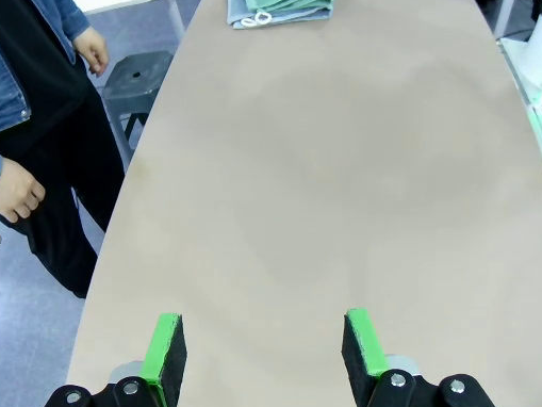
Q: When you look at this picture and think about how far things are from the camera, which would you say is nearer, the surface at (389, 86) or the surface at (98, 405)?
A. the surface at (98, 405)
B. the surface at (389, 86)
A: A
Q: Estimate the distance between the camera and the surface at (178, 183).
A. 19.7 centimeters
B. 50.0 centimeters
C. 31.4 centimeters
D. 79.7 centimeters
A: B
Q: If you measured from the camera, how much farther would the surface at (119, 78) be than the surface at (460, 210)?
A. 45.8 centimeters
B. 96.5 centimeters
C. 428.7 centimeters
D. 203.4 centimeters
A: B
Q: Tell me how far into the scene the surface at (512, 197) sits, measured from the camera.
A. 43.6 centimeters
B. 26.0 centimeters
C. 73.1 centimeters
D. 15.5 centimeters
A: A
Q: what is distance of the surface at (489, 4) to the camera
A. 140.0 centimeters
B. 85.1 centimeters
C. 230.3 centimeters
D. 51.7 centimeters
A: C
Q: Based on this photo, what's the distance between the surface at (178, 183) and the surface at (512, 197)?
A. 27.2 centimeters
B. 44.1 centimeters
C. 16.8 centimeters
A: B
